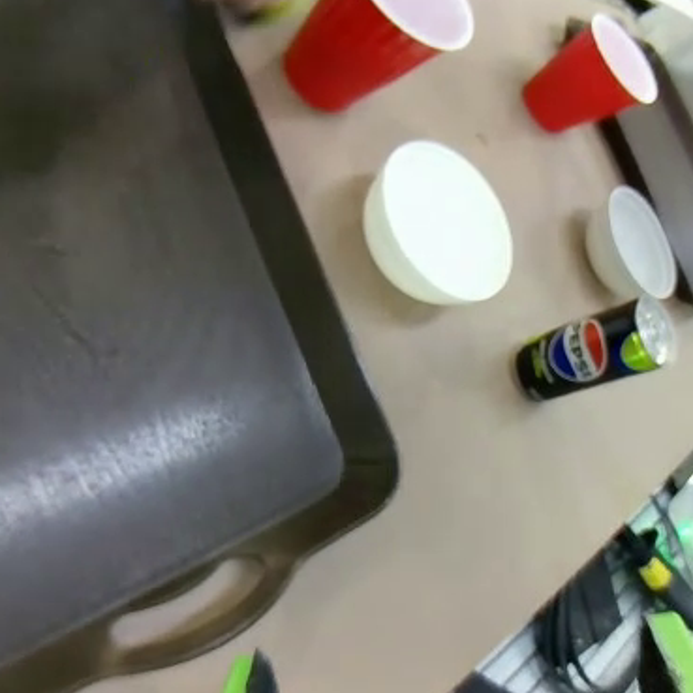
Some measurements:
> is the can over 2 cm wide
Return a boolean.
True
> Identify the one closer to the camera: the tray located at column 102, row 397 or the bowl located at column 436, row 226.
That would be the tray.
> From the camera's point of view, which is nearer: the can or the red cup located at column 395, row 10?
Looks like the red cup.
